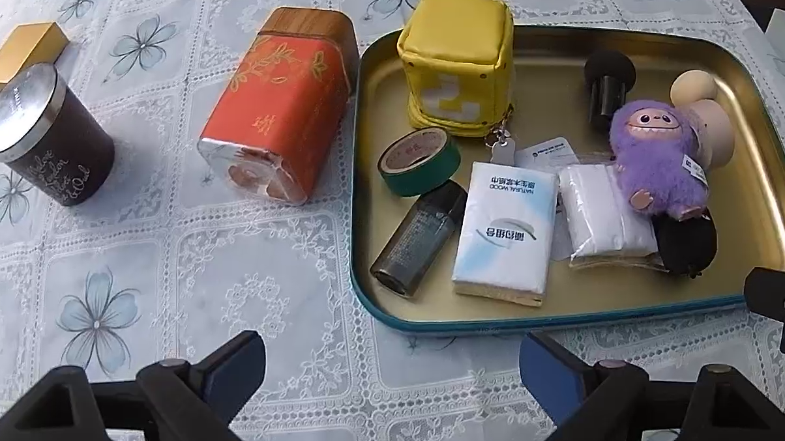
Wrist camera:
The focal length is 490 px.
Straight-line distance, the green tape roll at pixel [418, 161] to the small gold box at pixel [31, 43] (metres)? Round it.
0.44
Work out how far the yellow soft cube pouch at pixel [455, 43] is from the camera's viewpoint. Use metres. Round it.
0.27
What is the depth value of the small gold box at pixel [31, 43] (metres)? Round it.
0.38
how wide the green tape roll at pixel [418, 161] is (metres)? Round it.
0.05
